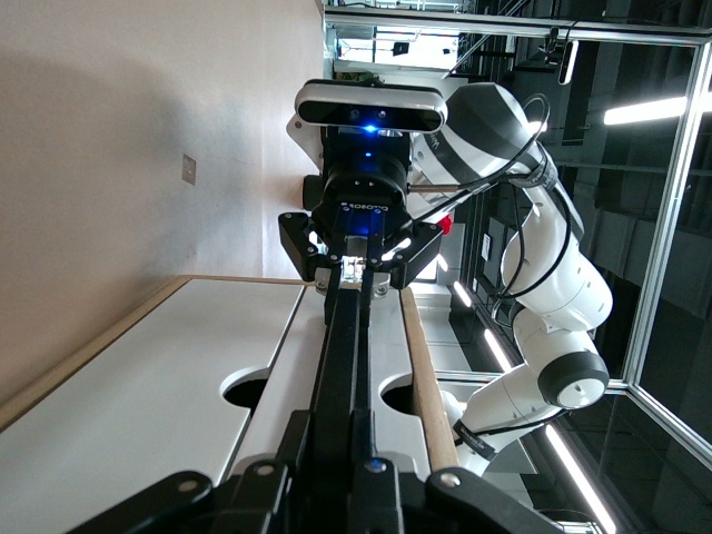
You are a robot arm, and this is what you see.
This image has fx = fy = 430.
**Question:** Which one is closer to the lens, point (255, 245) or the bar located at (347, 345), in this image?
**Answer:** the bar located at (347, 345)

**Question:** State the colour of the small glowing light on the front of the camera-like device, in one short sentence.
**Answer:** The small glowing light is blue.

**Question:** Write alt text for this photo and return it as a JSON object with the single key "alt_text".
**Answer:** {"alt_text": "View from a robot's wrist camera past black gripper parts toward a second robot arm, with pale panels, a metal frame and bright strip lights around it."}

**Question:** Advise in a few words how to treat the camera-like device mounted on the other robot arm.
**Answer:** Avoid bumping or touching its lenses.

